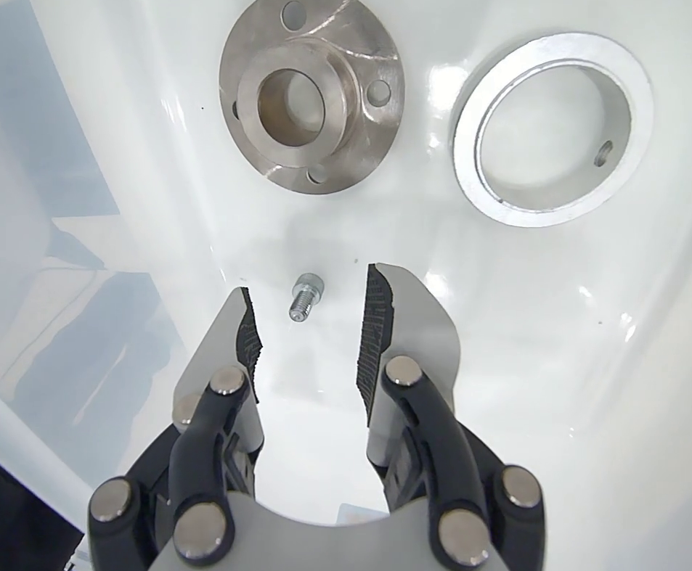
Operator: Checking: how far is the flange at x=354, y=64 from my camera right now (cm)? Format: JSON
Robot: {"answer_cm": 9.0}
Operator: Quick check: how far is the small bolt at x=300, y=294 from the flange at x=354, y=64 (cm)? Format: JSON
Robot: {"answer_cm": 8.3}
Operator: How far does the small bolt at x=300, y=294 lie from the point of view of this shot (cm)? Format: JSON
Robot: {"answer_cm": 14.3}
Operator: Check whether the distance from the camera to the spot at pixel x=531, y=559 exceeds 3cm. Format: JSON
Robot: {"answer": true}
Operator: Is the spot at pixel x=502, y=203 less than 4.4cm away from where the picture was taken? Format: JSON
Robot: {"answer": false}
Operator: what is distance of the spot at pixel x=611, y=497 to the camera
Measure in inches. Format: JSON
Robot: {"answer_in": 7.6}
